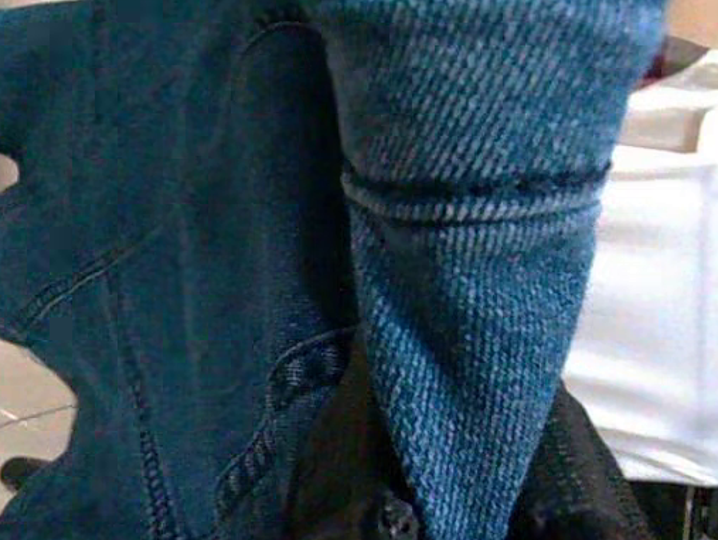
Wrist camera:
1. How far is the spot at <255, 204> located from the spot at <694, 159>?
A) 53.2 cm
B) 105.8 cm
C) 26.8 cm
A) 53.2 cm
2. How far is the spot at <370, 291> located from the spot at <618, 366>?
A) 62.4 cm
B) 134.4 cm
A) 62.4 cm
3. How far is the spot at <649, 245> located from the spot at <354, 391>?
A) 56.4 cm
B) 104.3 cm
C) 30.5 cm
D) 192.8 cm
A) 56.4 cm
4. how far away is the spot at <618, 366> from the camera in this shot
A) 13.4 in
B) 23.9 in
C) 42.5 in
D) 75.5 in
B) 23.9 in
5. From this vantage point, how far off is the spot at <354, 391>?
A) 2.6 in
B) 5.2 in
A) 2.6 in
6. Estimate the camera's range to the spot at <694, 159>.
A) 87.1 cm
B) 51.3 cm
B) 51.3 cm
